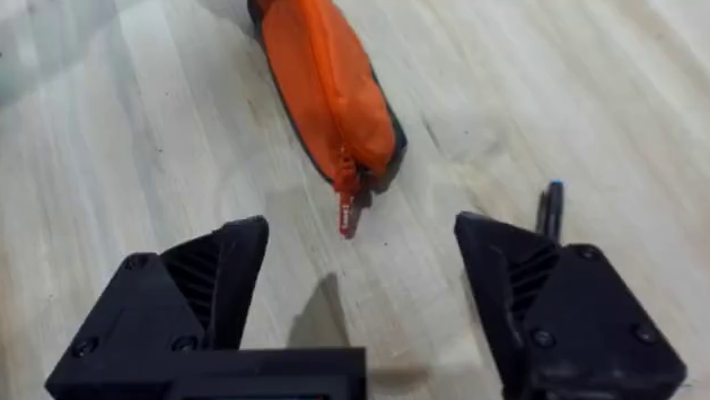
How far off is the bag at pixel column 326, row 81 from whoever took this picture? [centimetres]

27.6 centimetres

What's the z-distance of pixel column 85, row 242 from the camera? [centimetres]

35.9 centimetres

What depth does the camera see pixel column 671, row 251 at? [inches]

11.7 inches

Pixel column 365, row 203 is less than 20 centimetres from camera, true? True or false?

false

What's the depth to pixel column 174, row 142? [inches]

14.8 inches

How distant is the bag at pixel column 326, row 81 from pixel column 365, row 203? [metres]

0.107 metres

